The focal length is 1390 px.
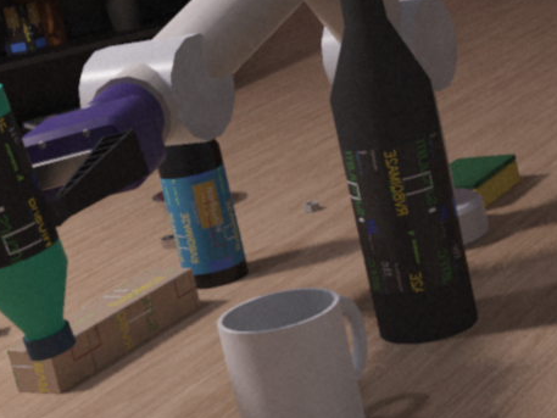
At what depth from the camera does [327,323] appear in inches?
33.64

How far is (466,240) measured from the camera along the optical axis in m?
1.239

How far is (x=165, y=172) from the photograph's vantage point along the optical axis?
4.188ft

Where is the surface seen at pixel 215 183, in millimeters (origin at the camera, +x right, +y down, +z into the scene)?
(-58, -24, 1277)

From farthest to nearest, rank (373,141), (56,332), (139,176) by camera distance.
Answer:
(373,141)
(139,176)
(56,332)

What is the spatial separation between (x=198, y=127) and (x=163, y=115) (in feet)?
0.144

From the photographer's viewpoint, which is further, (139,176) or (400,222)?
(400,222)

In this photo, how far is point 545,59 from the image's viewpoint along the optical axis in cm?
210.1

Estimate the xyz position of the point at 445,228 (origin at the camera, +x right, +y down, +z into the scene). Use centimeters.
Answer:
(12.2, 1.4, 101.9)

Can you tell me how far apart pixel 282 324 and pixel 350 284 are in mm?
297

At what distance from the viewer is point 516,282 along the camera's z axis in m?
1.120

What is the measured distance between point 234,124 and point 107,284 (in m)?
0.787

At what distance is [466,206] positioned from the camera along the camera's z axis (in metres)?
1.242

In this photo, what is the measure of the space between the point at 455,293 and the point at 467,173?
369mm

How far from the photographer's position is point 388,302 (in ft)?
3.393

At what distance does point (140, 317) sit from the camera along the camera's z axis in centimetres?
117.8

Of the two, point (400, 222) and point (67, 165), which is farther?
point (400, 222)
